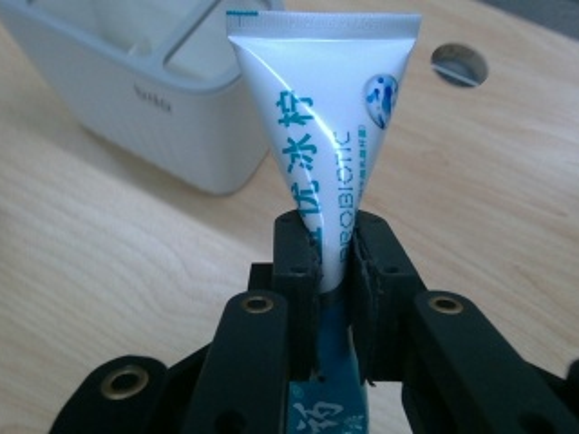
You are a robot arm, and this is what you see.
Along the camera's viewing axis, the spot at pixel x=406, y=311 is 0.08 m out.
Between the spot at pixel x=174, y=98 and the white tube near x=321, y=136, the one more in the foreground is the white tube near x=321, y=136.
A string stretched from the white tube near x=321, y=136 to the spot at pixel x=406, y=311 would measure 0.04 m.
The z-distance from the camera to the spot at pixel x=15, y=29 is 0.20 m.
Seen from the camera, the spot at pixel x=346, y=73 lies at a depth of 0.08 m.
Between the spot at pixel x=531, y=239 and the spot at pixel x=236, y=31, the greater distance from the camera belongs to the spot at pixel x=531, y=239.
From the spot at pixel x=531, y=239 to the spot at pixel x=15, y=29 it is 0.34 m.
